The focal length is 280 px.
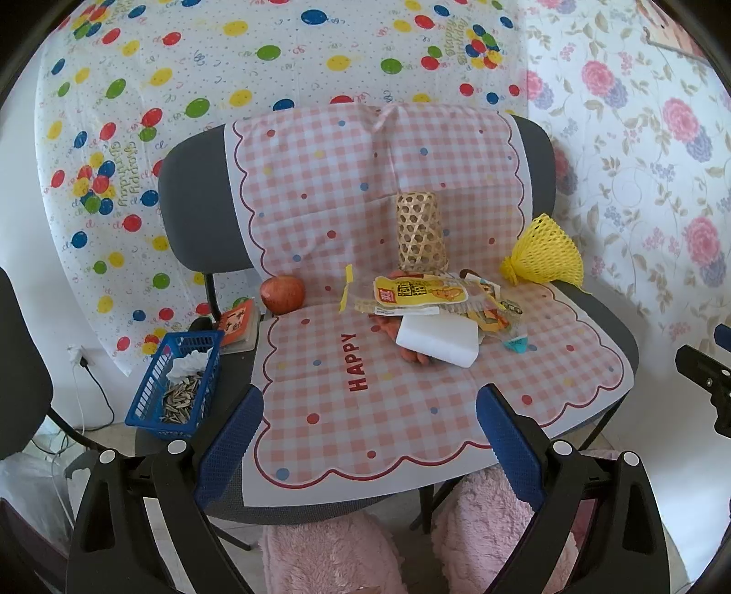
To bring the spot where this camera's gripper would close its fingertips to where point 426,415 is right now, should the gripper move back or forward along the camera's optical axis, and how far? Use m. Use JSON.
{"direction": "forward", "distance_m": 0.163}

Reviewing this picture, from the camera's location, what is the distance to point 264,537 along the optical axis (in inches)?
8.61

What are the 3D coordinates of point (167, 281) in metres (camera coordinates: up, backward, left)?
(0.072, -0.558, 0.487)

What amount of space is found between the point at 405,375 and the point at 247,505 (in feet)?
0.79

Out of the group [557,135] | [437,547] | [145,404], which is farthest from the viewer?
[557,135]

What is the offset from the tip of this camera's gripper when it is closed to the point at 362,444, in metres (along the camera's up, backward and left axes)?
(-0.106, -0.146, 0.006)

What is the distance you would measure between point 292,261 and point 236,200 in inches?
5.91

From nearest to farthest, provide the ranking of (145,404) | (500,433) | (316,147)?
(500,433) < (145,404) < (316,147)

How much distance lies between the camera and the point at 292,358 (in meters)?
0.39

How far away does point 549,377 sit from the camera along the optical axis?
0.32m

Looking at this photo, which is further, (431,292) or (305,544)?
(431,292)

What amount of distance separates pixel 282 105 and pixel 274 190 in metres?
0.22

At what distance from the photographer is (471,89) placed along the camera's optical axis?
0.53 metres

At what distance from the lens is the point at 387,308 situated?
348mm

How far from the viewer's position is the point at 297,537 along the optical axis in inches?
8.61

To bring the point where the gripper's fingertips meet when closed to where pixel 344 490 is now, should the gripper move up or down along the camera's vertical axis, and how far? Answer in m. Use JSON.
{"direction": "down", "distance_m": 0.143}

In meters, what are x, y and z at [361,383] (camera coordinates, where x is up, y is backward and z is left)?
(-0.090, -0.342, 0.007)

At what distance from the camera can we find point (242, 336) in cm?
40.3

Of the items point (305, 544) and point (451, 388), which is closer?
point (305, 544)

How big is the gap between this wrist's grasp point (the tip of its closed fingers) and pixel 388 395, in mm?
203

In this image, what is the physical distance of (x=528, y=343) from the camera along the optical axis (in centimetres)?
38.0

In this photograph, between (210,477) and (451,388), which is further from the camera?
(451,388)

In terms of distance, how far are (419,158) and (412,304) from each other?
27.3 cm

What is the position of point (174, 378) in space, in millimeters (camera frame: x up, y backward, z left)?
(-93, -318, 269)

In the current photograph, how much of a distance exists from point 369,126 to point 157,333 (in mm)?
720

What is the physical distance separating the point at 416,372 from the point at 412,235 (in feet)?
0.71

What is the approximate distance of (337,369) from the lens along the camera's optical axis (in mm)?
366
